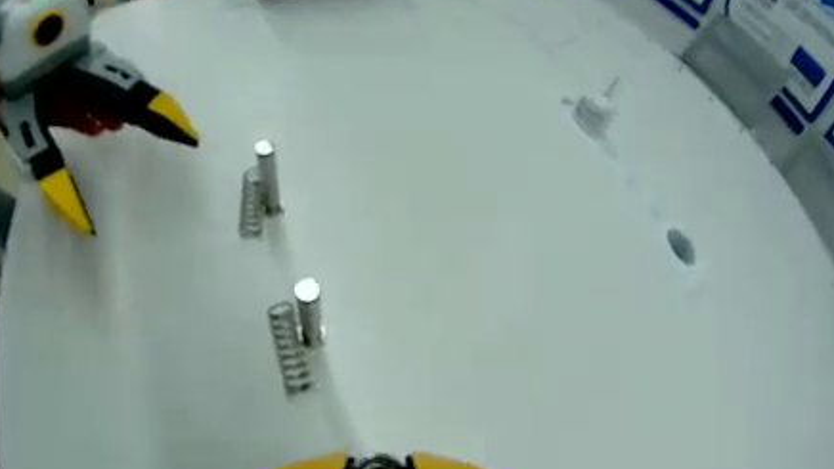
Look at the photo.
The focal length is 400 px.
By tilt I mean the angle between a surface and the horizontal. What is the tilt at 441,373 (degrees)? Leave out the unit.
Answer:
0
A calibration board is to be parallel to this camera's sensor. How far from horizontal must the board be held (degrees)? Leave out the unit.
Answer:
38
